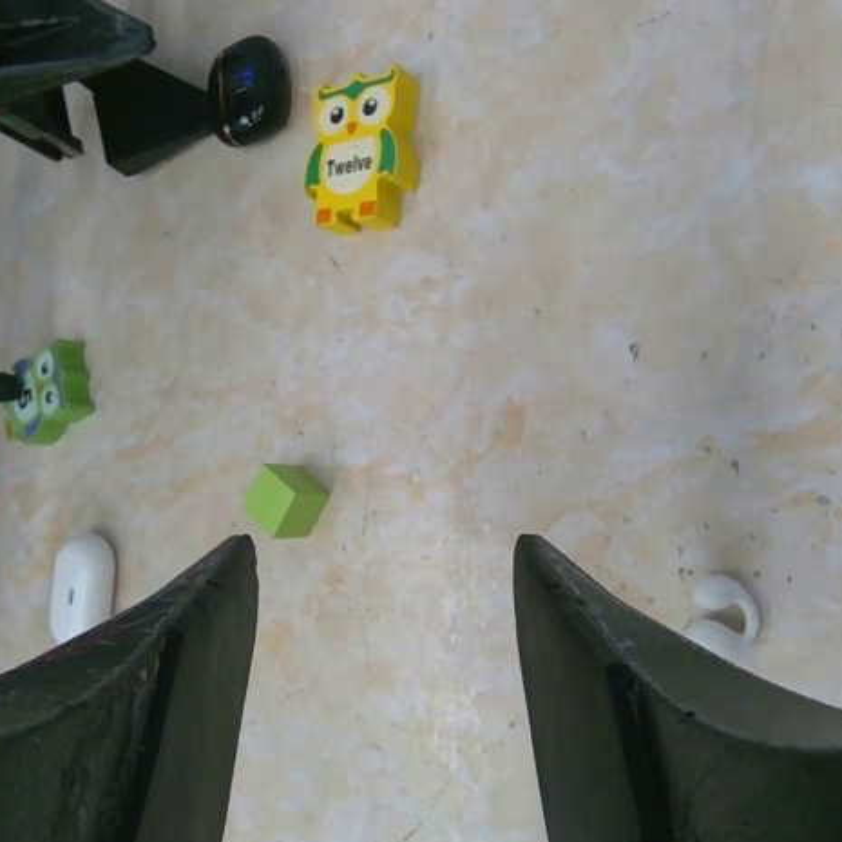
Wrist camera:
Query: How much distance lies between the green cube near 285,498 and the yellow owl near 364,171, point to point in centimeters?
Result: I'd say 15.1 cm.
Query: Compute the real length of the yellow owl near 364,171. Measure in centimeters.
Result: I make the yellow owl near 364,171 about 7.0 cm.
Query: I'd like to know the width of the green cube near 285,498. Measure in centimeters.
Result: I'd estimate 3.4 cm.
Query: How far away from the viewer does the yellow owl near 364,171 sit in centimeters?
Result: Estimated at 35.0 cm.
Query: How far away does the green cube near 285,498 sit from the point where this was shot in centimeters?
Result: Its depth is about 35.4 cm.
